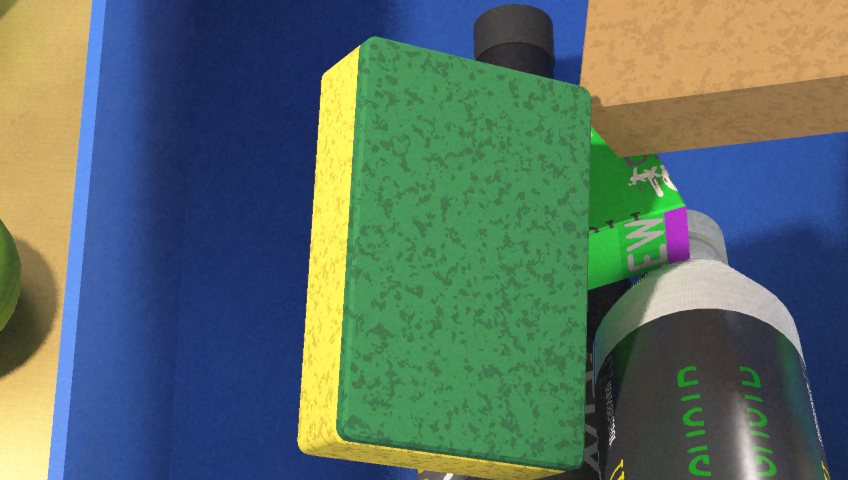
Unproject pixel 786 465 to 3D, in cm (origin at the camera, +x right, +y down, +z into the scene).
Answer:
(9.6, 6.0, 47.9)

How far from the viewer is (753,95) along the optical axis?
1.705 feet

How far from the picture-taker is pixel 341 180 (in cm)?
50.2

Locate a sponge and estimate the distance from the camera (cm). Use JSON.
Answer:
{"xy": [447, 267], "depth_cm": 49.7}

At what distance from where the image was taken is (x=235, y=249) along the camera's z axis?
2.234 ft

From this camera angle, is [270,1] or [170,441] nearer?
[170,441]

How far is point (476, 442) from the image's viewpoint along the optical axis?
1.601 feet

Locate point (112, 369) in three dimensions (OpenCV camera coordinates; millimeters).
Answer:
(-92, 38, 532)

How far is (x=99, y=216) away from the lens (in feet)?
1.691

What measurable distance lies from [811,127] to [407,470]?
19.6 centimetres

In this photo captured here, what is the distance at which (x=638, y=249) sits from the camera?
557mm

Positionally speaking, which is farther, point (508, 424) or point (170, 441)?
point (170, 441)

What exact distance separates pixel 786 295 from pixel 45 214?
0.282m

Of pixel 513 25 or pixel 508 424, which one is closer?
pixel 508 424

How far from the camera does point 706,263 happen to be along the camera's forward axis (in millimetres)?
559

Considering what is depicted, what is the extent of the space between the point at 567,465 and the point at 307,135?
0.245m

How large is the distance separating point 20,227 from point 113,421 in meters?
0.180

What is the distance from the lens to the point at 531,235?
512 mm
